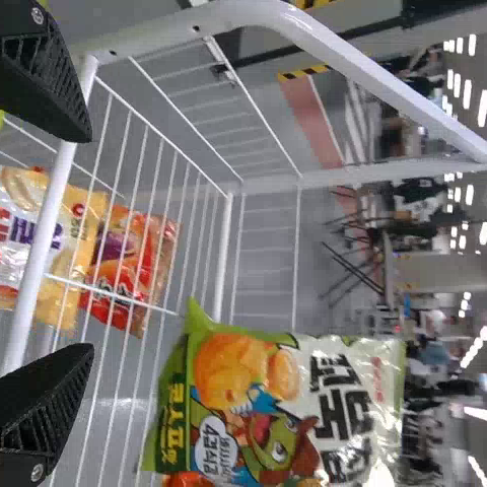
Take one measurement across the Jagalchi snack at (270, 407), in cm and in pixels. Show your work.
Real span ≈ 22.7 cm
Edge pixels: (158, 386), (400, 433)
Apparent span = sqrt((400 - 158)^2 + (433 - 386)^2) = 247 px
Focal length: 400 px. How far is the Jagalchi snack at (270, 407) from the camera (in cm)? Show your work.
Distance = focal length * real span / apparent span = 400 * 22.7 / 247 = 36.8 cm
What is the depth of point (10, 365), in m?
0.242
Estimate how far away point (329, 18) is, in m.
2.919
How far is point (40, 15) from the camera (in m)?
0.117
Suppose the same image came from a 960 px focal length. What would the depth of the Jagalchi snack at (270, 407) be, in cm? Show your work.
Distance = focal length * real span / apparent span = 960 * 22.7 / 247 = 88.2 cm
